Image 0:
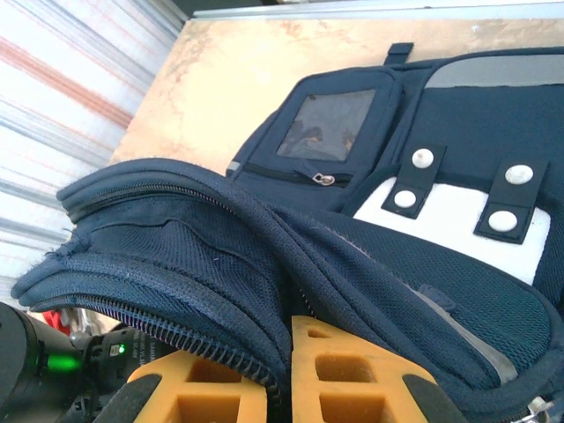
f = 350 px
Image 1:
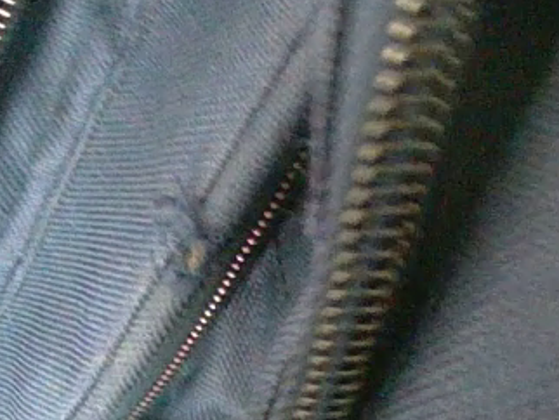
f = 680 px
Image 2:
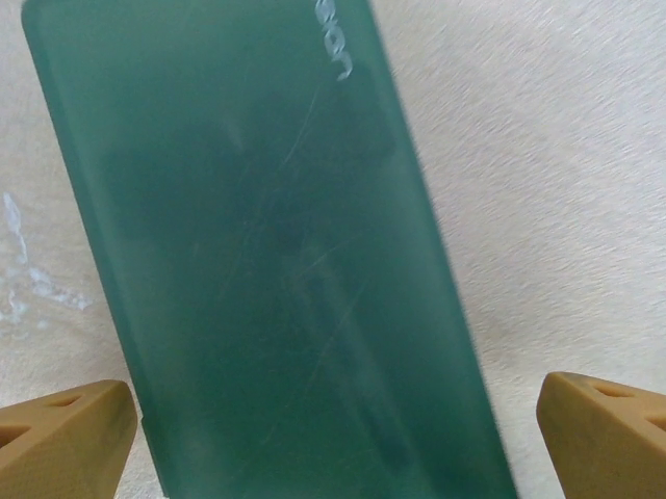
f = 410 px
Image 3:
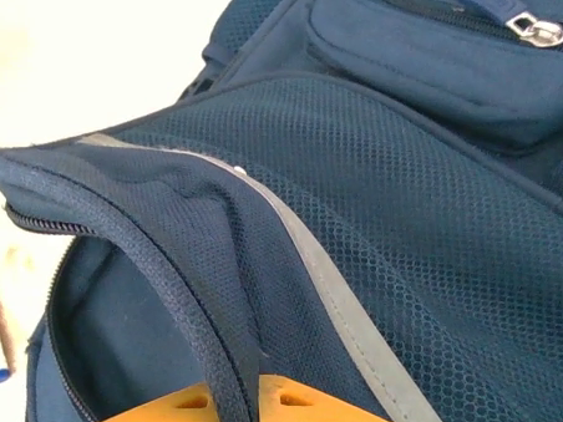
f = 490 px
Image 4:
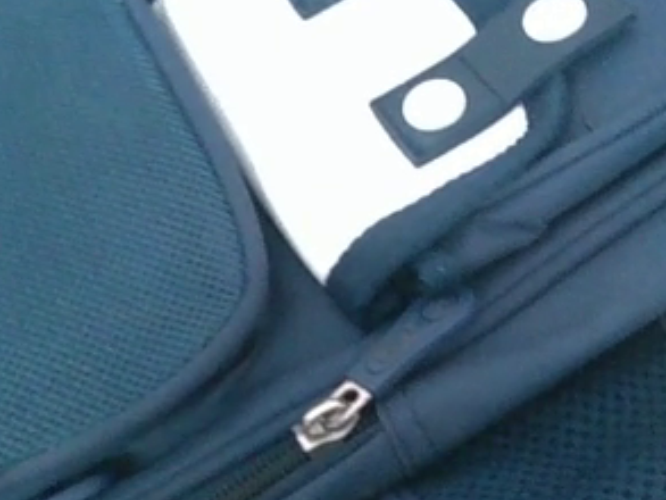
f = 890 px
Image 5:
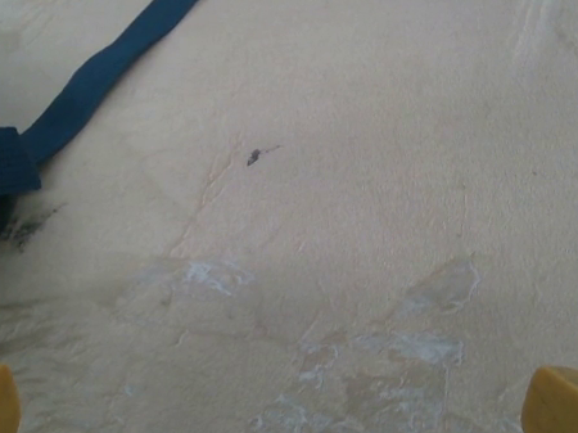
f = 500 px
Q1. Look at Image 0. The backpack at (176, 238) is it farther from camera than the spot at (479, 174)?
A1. no

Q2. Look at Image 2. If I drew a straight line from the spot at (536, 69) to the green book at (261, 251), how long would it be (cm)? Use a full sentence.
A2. Measured point to point, the spot at (536, 69) and the green book at (261, 251) are 9.0 centimetres apart.

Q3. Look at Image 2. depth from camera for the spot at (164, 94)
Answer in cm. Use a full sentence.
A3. The photo places the spot at (164, 94) at a depth of 10.4 centimetres.

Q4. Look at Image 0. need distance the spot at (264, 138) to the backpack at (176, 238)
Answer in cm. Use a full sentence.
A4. The actual distance between the spot at (264, 138) and the backpack at (176, 238) is close to 30.7 centimetres.

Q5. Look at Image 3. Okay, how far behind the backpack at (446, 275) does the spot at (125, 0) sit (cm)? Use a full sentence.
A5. Compared with the backpack at (446, 275), the spot at (125, 0) is farther from the lens by 21.9 centimetres.

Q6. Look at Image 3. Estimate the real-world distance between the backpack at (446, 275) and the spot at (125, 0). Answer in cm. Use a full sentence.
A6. Taking depth into account, the backpack at (446, 275) and the spot at (125, 0) are 32.8 centimetres apart.

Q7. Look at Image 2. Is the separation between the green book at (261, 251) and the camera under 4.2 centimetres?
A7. no

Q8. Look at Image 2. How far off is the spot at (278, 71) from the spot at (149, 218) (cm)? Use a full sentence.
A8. Between the spot at (149, 218) and the spot at (278, 71), the distance is 5.0 centimetres.

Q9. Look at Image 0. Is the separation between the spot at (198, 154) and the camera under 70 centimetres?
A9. yes

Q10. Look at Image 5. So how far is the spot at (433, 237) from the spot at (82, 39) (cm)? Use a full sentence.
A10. The spot at (433, 237) and the spot at (82, 39) sit about 21.0 centimetres from each other.

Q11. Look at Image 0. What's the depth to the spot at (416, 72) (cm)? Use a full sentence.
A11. In camera coordinates, the spot at (416, 72) has a depth of 30.2 centimetres.

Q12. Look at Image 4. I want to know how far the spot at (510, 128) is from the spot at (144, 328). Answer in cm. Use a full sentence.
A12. The estimated distance from the spot at (144, 328) to the spot at (510, 128) is 8.7 centimetres.

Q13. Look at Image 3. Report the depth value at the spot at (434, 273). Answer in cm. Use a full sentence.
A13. In camera coordinates, the spot at (434, 273) has a depth of 14.6 centimetres.

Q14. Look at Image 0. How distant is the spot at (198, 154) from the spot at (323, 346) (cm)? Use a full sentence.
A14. The real-world distance between the spot at (323, 346) and the spot at (198, 154) is approximately 51.4 centimetres.

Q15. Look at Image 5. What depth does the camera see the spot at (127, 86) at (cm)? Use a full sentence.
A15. The spot at (127, 86) appears at a camera distance of 23.7 centimetres.

